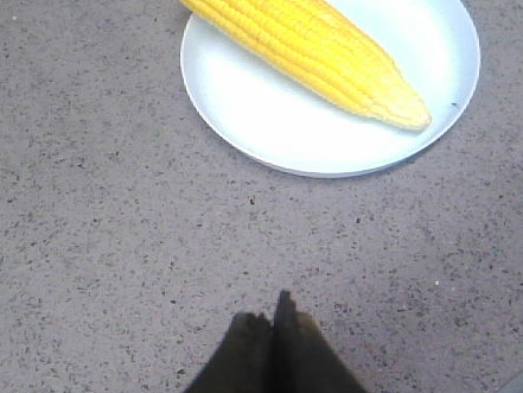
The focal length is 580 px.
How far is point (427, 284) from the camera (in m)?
0.308
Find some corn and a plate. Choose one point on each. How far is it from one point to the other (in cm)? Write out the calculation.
Corn: at (254, 1), depth: about 33.2 cm
Plate: at (278, 122), depth: about 35.3 cm
Gap in the image plane: about 6.6 cm
Depth gap = 35.3 - 33.2 = 2.1 cm
Total distance = sqrt(gap in the image plane^2 + depth gap^2) = sqrt(6.6^2 + 2.1^2) = 6.9 cm
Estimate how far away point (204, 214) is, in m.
0.333
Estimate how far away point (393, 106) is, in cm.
33.2
